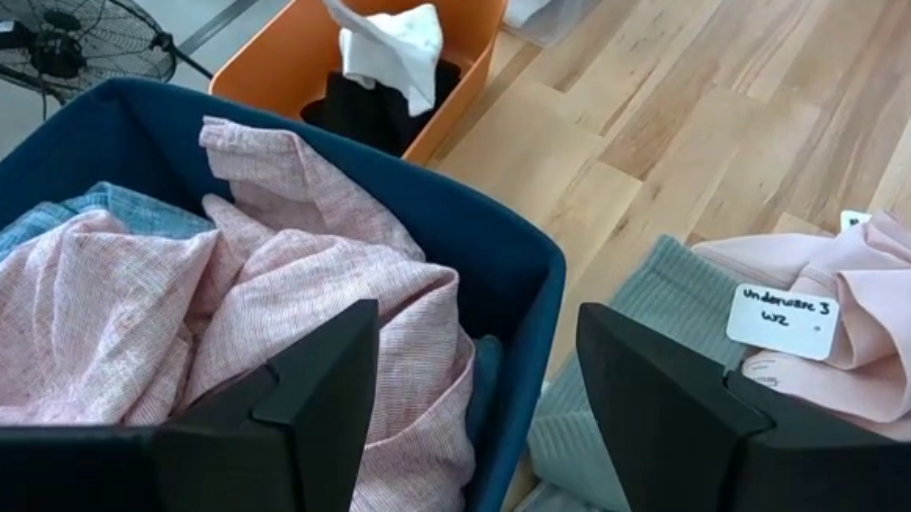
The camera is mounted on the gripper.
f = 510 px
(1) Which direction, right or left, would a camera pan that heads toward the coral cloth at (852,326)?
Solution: right
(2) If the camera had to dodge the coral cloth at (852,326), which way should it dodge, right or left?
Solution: left
